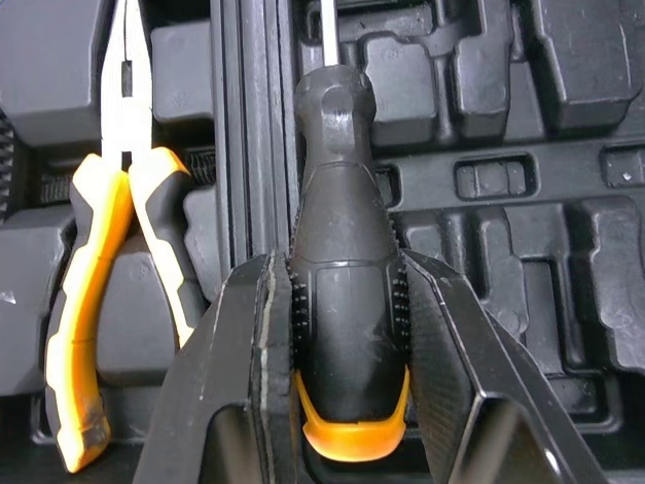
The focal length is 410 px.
farther one between the point at 403,322 and the point at 556,66 = point at 556,66
farther target (the point at 491,332, the point at 189,271) = point at 189,271
depth at the point at 106,226 (inches) = 4.9
Euclidean the point at 491,332–the point at 556,66 (inches) = 3.6
camera-to-point at 179,290 distance (inches) = 4.7
spatial distance the point at 403,322 to the point at 106,226 (inches) = 3.9
the point at 365,33 depth estimate (inches) = 4.8
